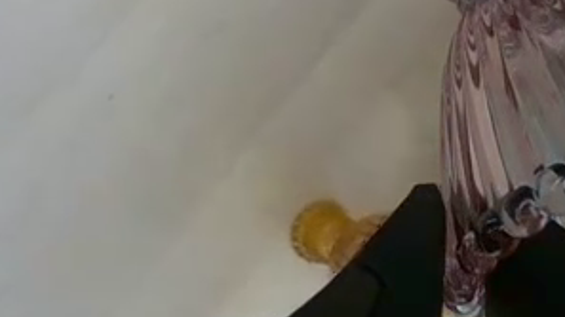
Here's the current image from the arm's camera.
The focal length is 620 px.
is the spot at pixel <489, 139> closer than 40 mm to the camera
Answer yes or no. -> No.
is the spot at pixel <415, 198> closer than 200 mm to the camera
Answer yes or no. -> Yes.
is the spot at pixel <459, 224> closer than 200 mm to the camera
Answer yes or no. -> Yes.
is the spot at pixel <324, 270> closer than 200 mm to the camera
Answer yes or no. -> No.
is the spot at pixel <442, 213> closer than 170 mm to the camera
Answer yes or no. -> Yes.
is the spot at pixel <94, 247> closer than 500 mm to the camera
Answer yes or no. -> Yes.
